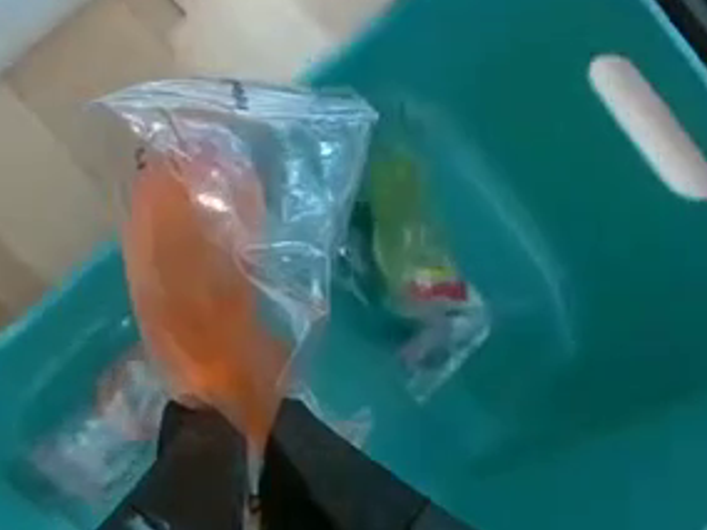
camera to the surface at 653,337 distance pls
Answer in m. 0.259 metres
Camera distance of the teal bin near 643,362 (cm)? 26.0 centimetres
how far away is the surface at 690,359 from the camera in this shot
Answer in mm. 248 millimetres
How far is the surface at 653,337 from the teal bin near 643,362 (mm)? 8 millimetres
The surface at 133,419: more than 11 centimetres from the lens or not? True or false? True
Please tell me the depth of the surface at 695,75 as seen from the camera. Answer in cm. 21.7 centimetres
